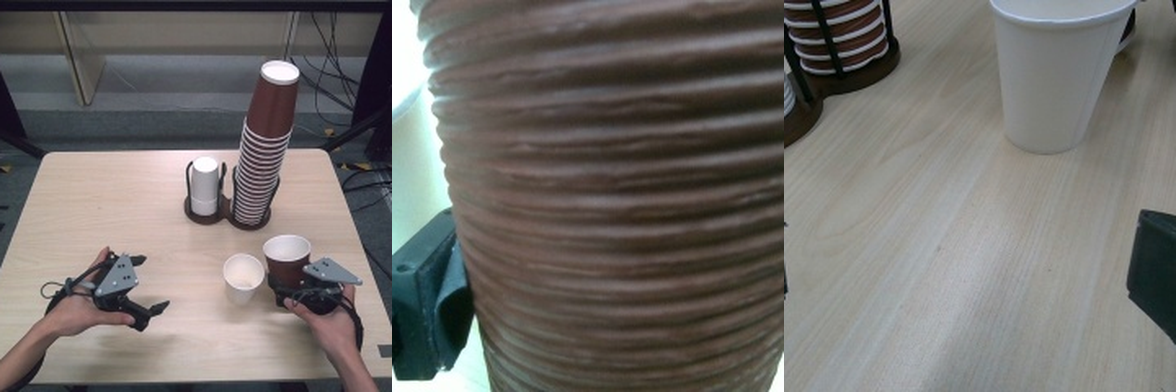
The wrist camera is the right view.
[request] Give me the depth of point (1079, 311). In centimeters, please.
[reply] It's about 17.1 centimeters away.
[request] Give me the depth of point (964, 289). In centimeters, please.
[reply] It's about 17.8 centimeters away.
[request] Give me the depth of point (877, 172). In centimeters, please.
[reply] It's about 23.6 centimeters away.
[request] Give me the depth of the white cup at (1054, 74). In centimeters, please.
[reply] It's about 18.8 centimeters away.
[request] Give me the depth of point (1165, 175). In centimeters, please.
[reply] It's about 22.7 centimeters away.
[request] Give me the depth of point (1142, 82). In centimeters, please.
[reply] It's about 29.3 centimeters away.
